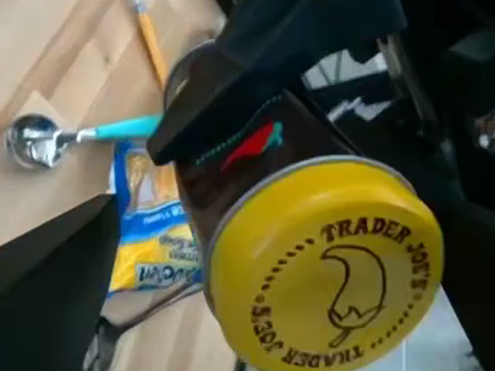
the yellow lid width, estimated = 4 cm
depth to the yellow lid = 8 cm
